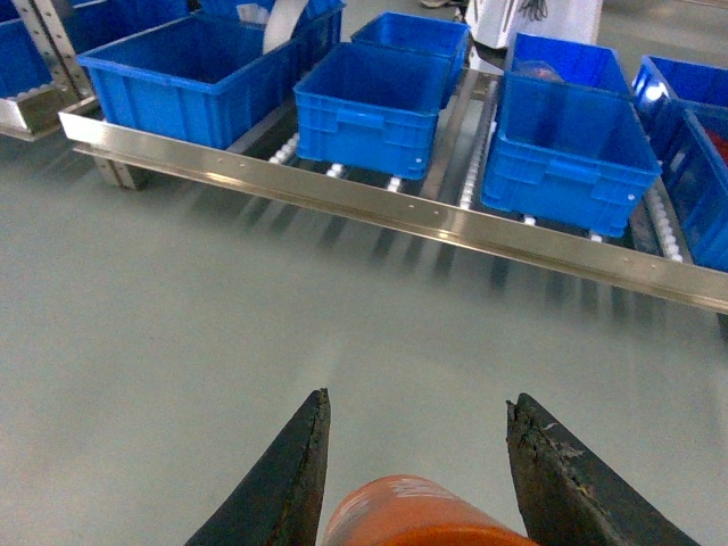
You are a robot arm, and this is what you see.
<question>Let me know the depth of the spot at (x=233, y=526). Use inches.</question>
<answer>2.5</answer>
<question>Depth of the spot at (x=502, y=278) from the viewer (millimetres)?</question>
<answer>1351</answer>
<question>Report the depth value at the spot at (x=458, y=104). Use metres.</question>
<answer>1.402</answer>
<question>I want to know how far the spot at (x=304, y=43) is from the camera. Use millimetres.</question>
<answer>1370</answer>
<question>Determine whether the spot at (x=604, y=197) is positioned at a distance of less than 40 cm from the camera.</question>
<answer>no</answer>
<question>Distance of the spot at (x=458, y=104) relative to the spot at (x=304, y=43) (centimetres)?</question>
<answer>50.4</answer>
